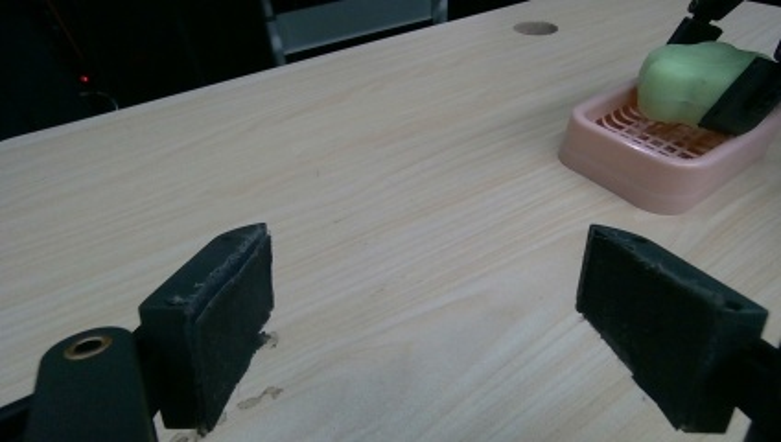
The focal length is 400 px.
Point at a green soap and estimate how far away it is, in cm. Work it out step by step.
Location: (689, 72)
Endpoints: (691, 124), (702, 43)
Apparent span = √((702 − 691)² + (124 − 43)²) = 82 px
True span ≈ 5.1 cm
Depth = focal length × true span / apparent span = 400 × 5.1 / 82 = 24.9 cm
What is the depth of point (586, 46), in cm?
40.7
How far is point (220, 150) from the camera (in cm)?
31.4
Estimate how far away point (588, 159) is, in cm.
25.3
